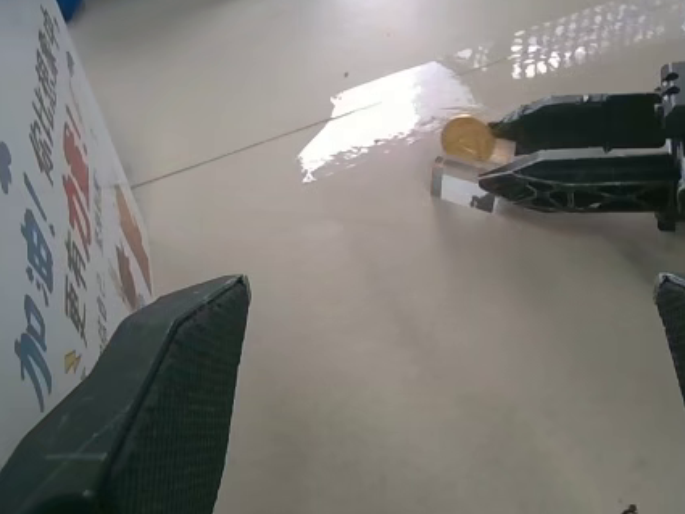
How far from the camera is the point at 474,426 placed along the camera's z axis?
0.206 m

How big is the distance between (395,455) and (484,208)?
0.406 feet

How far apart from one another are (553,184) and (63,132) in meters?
0.172

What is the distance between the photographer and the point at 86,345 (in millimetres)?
147

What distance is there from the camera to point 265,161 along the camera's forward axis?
31.6cm

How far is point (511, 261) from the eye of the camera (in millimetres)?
257

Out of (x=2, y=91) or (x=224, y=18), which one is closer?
(x=2, y=91)

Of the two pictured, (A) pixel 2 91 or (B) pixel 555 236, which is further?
(B) pixel 555 236

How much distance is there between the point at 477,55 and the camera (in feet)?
1.211

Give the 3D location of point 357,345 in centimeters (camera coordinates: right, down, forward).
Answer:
(0.6, 3.3, 23.3)

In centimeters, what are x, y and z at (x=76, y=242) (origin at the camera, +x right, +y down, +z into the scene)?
(-6.5, -0.4, 16.0)

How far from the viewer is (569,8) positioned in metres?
0.404

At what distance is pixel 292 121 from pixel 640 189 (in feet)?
0.599

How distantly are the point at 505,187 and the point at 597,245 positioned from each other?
0.047 meters

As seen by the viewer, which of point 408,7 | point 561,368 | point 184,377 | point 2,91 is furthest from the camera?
point 408,7

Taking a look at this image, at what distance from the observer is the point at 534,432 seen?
7.98 inches

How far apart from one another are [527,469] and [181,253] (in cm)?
16.5

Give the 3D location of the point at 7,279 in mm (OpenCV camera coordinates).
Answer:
(-57, 4, 111)

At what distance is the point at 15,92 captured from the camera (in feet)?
0.458

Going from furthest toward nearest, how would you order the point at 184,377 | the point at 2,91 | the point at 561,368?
the point at 561,368, the point at 2,91, the point at 184,377

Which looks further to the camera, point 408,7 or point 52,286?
point 408,7

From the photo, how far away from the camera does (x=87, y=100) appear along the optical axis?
214 millimetres

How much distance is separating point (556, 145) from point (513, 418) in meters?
0.126
